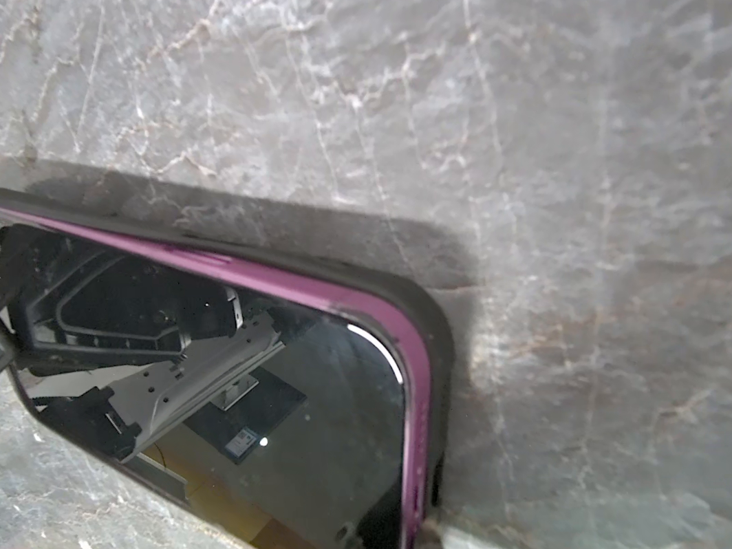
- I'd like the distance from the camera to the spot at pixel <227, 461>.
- ~11.0 cm.
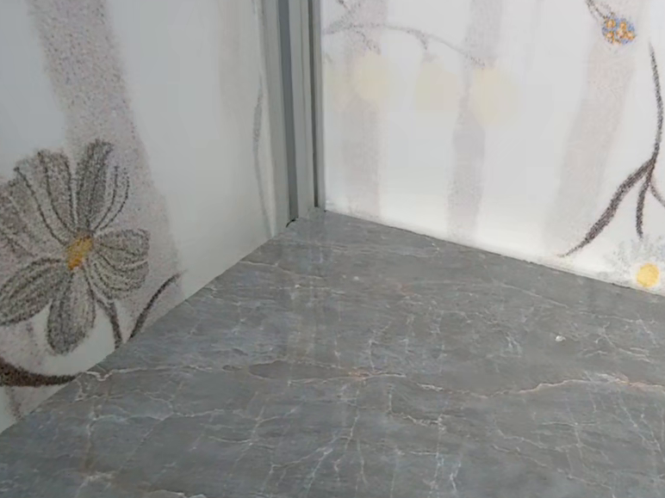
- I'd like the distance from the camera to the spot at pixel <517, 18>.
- ~43.6 cm.
